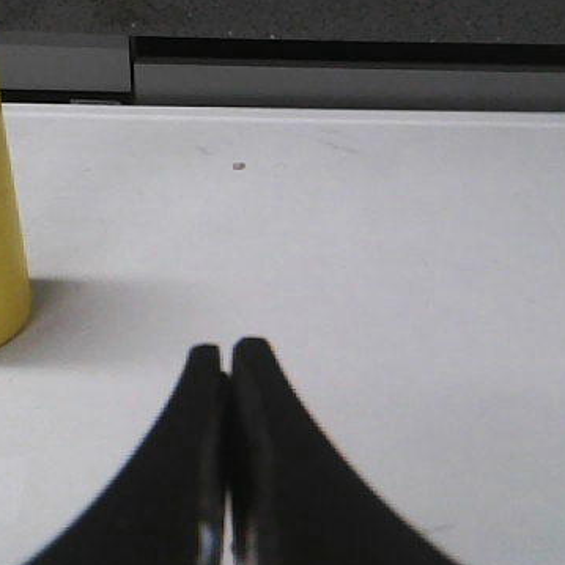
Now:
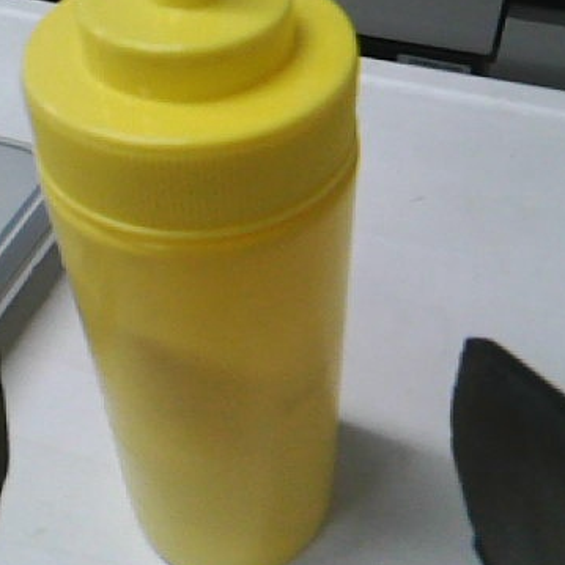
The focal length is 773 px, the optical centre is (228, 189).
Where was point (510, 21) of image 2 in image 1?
[137, 65]
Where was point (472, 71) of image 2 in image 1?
[122, 103]
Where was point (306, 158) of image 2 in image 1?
out of view
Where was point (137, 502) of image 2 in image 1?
out of view
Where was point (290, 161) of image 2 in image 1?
out of view
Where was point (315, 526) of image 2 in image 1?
[21, 318]
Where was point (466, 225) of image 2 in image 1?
[117, 178]
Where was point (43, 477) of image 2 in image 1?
out of view
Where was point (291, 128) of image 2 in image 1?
out of view
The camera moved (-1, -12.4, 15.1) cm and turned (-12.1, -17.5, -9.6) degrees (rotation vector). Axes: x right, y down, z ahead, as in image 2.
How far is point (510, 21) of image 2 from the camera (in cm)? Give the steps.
Match in image 1: (137, 65)
Lens distortion: small
Corrected for the turn = (137, 65) rotated by (12.1, 17.5, 9.6) degrees = (415, -109)
Parallax in y = -109 - 21 = -130 px
Pixels from centre = -109 - 189 = -298 px
Depth = (focal length * move down - pixels from centre * move ahead) / parallax = (773 * (-12.4) - (-298) * 15.1) / (-130) = (-9585.2 - (-4499.8)) / (-130) = -5085.4 / (-130) = 39.1 cm
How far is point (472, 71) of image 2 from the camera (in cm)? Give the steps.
Match in image 1: (122, 103)
Lens distortion: small
Corrected for the turn = (122, 103) rotated by (12.1, 17.5, 9.6) degrees = (392, -68)
Parallax in y = -68 - 71 = -139 px
Pixels from centre = -68 - 189 = -257 px
Depth = (focal length * move down - pixels from centre * move ahead) / parallax = (773 * (-12.4) - (-257) * 15.1) / (-139) = (-9585.2 - (-3880.7)) / (-139) = -5704.5 / (-139) = 41.0 cm
